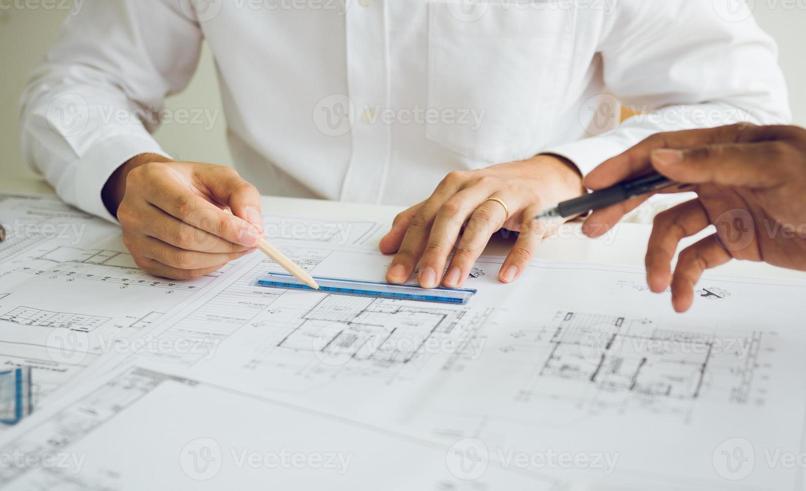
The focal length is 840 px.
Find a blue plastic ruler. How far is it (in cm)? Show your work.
Location: (370, 288)
Opposite edges: (257, 280), (474, 293)
Size in pixels = √((474 - 257)² + (293 - 280)²) = 217 px
True size ≈ 18.7 cm
Depth = focal length × true size / size in pixels = 840 × 18.7 / 217 = 72.4 cm
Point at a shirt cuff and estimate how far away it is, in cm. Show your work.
Location: (106, 168)
Opposite edges: (75, 204), (136, 136)
Size in pixels = √((136 - 75)² + (204 - 136)²) = 91 px
True size ≈ 9.8 cm
Depth = focal length × true size / size in pixels = 840 × 9.8 / 91 = 90.5 cm
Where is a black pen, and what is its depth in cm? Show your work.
Location: (607, 197)
Opposite edges: (534, 218), (676, 182)
Size in pixels = √((676 - 534)² + (218 - 182)²) = 146 px
True size ≈ 11.0 cm
Depth = focal length × true size / size in pixels = 840 × 11.0 / 146 = 63.3 cm
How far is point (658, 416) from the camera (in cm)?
54.6
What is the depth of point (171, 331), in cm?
66.7
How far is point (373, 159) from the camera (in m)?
1.072
